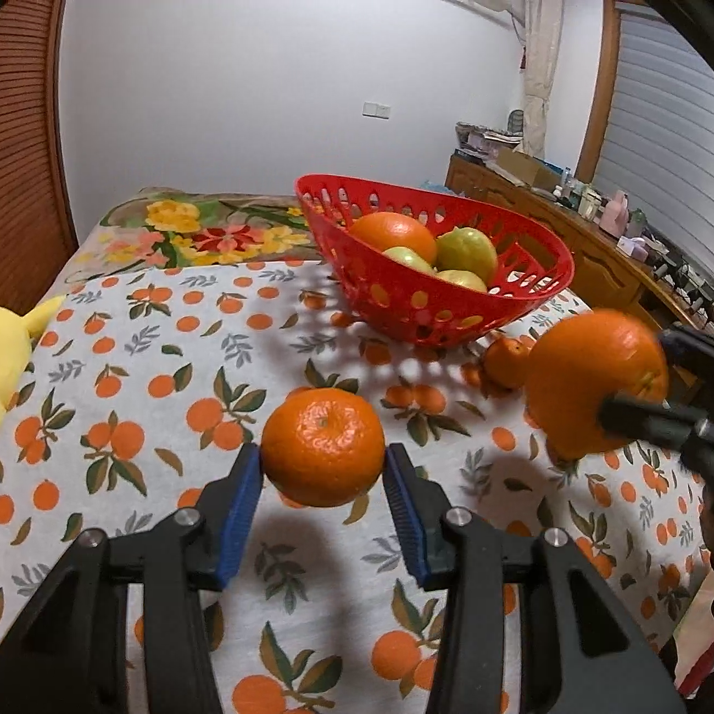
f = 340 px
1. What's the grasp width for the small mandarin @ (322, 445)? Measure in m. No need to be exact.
Roughly 0.04 m.
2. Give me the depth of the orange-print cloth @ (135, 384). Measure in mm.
Roughly 213 mm.
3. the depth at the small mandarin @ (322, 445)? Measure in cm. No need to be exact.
Roughly 11 cm.
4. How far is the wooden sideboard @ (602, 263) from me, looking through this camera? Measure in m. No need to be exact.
Roughly 1.00 m.
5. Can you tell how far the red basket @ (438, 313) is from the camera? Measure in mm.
Roughly 207 mm.
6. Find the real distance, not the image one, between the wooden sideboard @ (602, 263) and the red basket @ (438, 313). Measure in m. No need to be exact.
Roughly 1.40 m.
